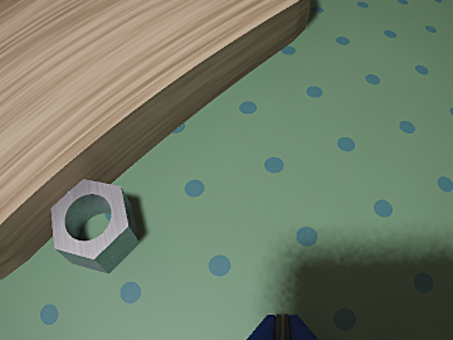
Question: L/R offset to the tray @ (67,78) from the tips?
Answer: left by 127 mm

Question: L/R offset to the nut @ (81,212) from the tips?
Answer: left by 85 mm

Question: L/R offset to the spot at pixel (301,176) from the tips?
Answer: right by 8 mm

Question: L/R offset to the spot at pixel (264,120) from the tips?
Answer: left by 9 mm

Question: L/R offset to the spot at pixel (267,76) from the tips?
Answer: left by 9 mm

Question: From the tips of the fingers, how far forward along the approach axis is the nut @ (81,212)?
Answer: 30 mm

